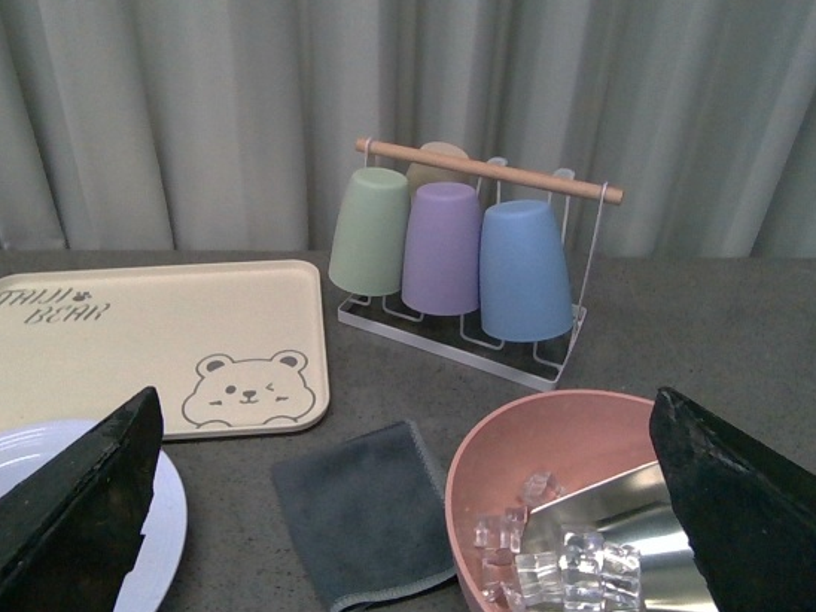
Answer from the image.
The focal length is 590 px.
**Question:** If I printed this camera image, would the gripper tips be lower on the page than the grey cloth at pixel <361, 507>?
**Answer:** No.

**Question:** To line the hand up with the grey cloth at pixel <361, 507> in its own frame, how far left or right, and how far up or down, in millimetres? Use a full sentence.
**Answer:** To center the grey cloth at pixel <361, 507> on the tool axis, the gripper moves 2 mm right and 291 mm down.

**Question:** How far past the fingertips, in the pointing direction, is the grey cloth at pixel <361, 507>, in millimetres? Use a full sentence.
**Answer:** Counting only the direction the gripper points, the grey cloth at pixel <361, 507> is ahead of the jaw tips by 206 mm.

